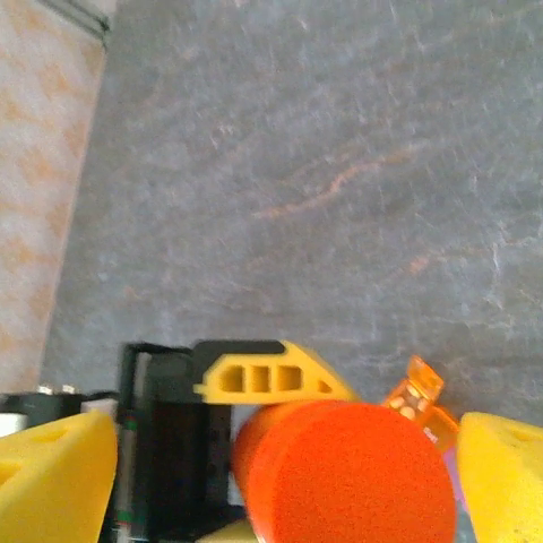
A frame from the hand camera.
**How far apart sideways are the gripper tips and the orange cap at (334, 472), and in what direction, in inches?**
Maybe 0.5 in to the right.

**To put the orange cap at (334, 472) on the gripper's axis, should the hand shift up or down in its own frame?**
Move down.

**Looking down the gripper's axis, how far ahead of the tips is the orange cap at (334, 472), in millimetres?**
It's 8 mm.

